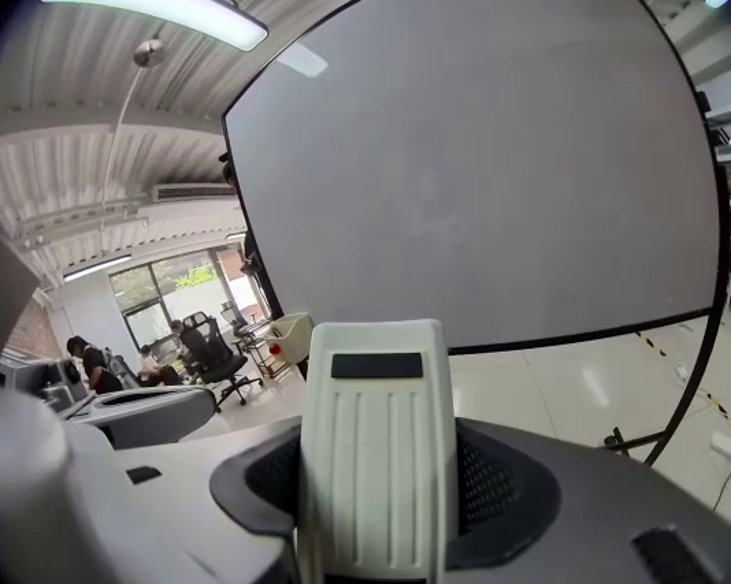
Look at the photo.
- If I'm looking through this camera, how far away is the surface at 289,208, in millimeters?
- 485 millimeters.
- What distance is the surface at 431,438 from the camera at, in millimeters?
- 60 millimeters.
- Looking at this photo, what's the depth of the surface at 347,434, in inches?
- 2.5 inches.
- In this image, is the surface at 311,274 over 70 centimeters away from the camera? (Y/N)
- N.
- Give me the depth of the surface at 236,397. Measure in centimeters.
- 222.1 centimeters.
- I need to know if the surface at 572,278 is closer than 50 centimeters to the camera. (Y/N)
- Y.
